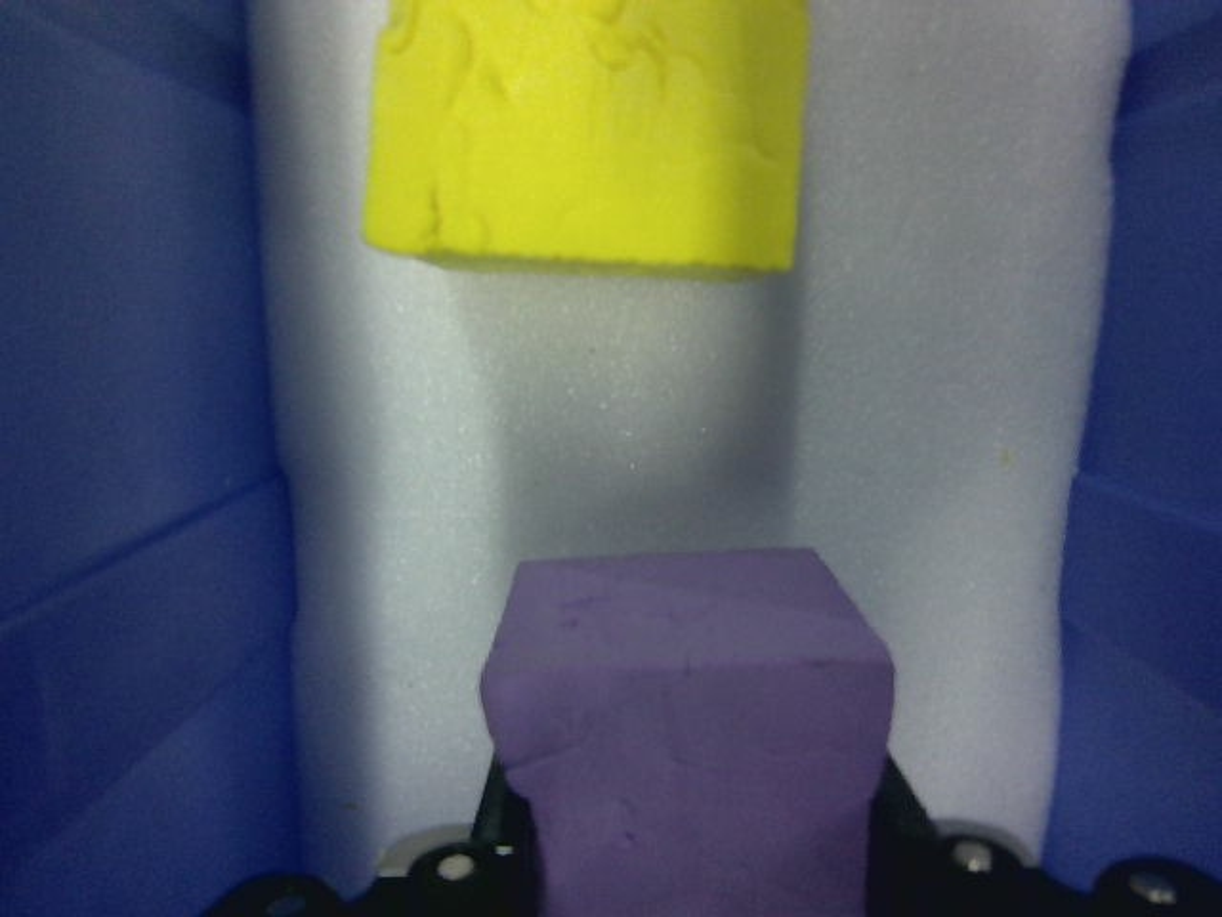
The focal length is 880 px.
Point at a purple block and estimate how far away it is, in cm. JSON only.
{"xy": [690, 705], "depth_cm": 12.5}
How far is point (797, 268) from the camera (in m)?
0.178
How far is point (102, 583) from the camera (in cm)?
13.0
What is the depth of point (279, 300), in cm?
18.2
